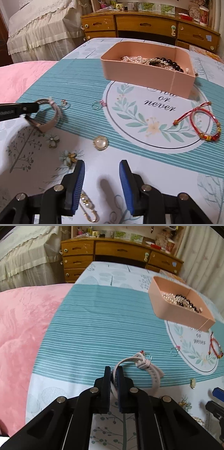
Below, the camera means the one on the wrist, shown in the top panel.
Determine the physical width of the round brooch @ 100,143. (in mm) A rough figure will do. Leave out the unit.
20
camera to the pearl pin @ 88,205 distance pls
(in mm) A rough figure will do. Leave out the unit.
129
i need the depth for the round brooch @ 100,143
(in mm) A rough figure will do. Leave out the unit.
169
